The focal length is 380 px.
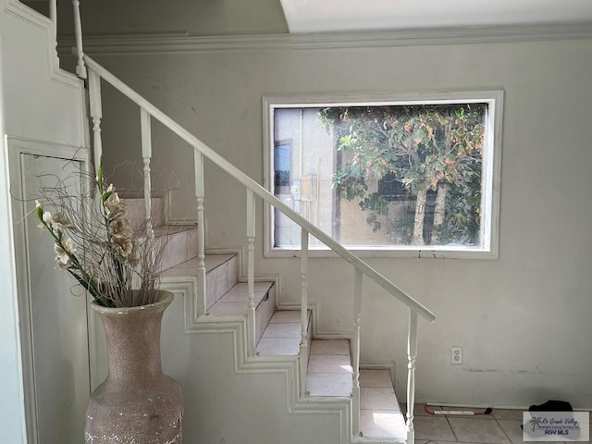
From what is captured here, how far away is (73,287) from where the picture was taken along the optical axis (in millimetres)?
1629

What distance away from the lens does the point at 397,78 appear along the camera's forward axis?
97.9 inches

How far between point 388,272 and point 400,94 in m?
1.19

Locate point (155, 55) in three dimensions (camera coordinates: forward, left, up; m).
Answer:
(2.59, 0.97, 1.14)

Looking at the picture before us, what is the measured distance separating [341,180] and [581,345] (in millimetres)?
1938

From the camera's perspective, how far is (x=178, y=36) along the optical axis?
8.38ft

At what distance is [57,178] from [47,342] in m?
0.66

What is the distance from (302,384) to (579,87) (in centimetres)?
250

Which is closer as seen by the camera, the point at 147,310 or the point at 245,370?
the point at 147,310

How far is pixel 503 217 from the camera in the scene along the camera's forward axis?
249cm

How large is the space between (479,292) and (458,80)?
1415 mm

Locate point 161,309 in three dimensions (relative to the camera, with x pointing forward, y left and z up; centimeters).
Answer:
(137, 49, -32)

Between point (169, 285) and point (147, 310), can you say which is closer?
point (147, 310)

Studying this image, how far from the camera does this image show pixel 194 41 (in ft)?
8.37

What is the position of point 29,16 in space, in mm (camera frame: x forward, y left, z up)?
(1398, 995, 767)

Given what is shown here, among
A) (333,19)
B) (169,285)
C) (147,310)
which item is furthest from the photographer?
(333,19)

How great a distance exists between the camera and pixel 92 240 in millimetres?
1301

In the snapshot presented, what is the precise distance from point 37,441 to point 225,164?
131 centimetres

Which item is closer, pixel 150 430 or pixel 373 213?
pixel 150 430

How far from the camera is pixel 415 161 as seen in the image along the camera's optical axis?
8.56 feet

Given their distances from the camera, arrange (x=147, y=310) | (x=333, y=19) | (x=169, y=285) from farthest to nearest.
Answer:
(x=333, y=19) → (x=169, y=285) → (x=147, y=310)

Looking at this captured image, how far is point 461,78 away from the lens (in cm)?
246

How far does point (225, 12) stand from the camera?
2535mm
